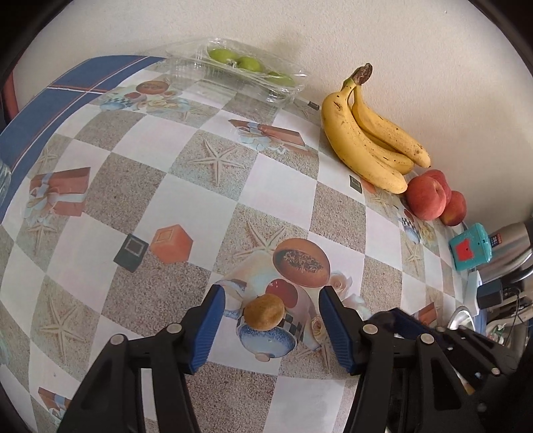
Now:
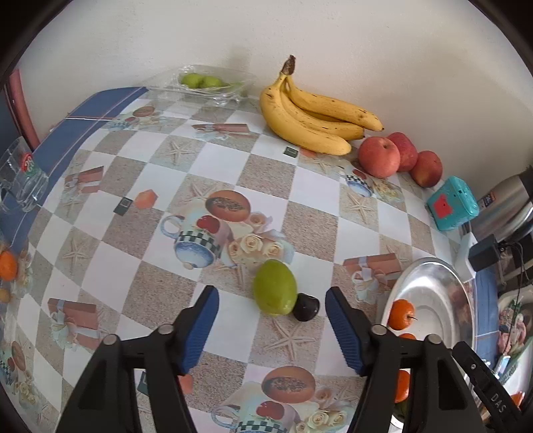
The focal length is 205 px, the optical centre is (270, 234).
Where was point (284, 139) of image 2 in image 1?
[346, 164]
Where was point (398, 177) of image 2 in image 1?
hidden
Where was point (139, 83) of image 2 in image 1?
[146, 51]
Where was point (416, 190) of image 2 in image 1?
[441, 228]
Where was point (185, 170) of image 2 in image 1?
[233, 196]
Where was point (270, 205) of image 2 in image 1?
[349, 262]
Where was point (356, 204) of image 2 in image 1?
[411, 254]
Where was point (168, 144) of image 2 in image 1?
[200, 145]
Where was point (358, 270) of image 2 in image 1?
hidden
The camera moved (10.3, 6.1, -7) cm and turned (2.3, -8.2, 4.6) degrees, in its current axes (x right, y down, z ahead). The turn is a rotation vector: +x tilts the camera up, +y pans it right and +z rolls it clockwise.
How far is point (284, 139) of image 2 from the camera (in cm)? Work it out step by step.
Match in image 1: (346, 164)
Lens distortion: too large to triangulate
Estimated depth ≈ 29.7 cm
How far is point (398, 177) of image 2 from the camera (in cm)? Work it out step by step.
Match in image 1: hidden, so can't triangulate
Estimated depth ≈ 33.4 cm
